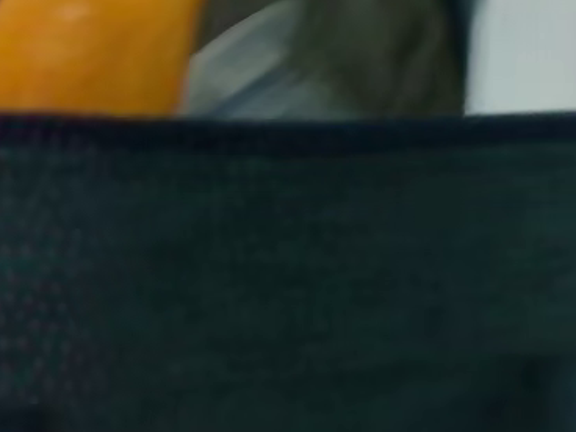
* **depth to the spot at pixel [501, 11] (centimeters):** 61.5
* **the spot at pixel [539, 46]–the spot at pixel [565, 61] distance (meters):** 0.025
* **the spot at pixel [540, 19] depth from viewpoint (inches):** 23.0
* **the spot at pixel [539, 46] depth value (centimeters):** 59.4
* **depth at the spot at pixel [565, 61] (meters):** 0.576
